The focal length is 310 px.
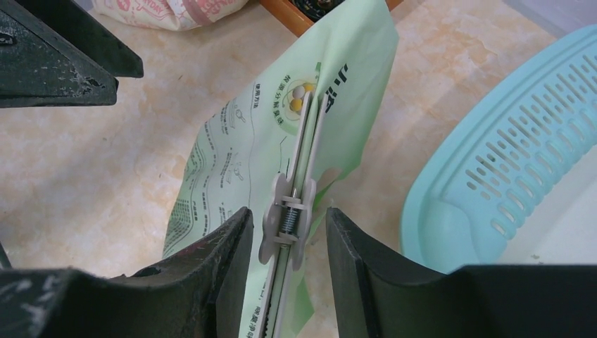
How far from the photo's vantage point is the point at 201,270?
0.246ft

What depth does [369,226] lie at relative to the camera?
0.342m

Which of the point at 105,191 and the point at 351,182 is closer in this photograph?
the point at 351,182

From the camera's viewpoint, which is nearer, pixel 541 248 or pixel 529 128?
pixel 529 128

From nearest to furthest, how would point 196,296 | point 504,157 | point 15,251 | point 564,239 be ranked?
point 196,296 → point 504,157 → point 564,239 → point 15,251

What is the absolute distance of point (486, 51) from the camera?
38.1 centimetres

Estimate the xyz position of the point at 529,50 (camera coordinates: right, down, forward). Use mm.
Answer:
(287, -150, 375)

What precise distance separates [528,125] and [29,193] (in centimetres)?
57.4

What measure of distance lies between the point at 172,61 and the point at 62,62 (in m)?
0.349

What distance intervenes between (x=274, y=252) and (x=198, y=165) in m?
0.151

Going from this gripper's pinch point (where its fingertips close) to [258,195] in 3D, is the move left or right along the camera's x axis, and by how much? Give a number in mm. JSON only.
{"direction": "left", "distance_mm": 25}

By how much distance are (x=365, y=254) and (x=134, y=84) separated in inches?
17.76

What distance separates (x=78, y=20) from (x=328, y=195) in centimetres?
27.0

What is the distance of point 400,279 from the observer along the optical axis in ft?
0.212

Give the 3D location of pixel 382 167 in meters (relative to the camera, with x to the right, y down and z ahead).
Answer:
(0.098, -0.005, 0.357)

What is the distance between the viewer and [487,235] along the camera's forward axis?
0.720 feet

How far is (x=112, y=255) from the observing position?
1.209 feet

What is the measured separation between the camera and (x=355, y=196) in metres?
0.352

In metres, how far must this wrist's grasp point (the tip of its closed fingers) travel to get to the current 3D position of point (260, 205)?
0.067

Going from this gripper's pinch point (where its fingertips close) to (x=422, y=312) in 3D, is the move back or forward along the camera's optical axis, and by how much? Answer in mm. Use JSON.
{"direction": "back", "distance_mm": 104}

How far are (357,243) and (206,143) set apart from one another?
0.198 metres

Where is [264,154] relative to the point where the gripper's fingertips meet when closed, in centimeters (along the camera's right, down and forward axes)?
(-2.0, -3.2, 6.2)

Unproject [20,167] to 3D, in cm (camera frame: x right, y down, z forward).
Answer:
(-38.7, -0.5, 41.8)

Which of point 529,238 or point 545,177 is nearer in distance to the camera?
point 545,177

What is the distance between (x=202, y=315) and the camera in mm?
66

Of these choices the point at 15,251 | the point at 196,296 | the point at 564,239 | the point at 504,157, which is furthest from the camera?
the point at 15,251

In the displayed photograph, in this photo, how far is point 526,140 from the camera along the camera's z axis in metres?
0.236
